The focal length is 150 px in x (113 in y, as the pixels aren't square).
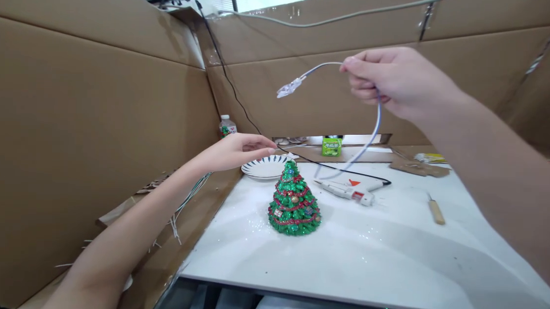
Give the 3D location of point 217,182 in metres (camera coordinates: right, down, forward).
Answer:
(-0.168, 0.110, 0.451)

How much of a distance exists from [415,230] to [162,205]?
39.7cm

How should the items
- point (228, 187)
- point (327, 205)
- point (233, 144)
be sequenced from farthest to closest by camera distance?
point (228, 187) > point (327, 205) > point (233, 144)

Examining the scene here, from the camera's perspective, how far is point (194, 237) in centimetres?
28.4

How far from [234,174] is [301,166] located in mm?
221

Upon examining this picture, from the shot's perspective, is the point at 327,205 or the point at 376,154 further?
the point at 376,154

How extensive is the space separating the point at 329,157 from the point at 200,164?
483mm

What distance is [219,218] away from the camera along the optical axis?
32.7cm

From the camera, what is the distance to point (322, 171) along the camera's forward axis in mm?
475

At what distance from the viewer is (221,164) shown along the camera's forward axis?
209 mm

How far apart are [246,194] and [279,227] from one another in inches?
6.02

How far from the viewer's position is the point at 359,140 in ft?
2.26

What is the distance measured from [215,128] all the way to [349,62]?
1.880 feet

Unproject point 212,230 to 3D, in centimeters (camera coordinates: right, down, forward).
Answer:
(-11.9, 19.2, 29.7)

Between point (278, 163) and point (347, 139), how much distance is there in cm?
36.3

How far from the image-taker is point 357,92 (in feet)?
0.62

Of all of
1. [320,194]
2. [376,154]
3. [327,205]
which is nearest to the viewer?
[327,205]

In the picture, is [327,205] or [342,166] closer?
[327,205]

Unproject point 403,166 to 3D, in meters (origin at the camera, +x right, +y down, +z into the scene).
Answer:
(0.383, 0.047, 0.466)

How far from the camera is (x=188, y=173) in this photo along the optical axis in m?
0.20

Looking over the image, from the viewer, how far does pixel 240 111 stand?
2.105 feet

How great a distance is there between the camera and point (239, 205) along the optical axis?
0.36 meters

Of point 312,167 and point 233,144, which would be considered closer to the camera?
point 233,144
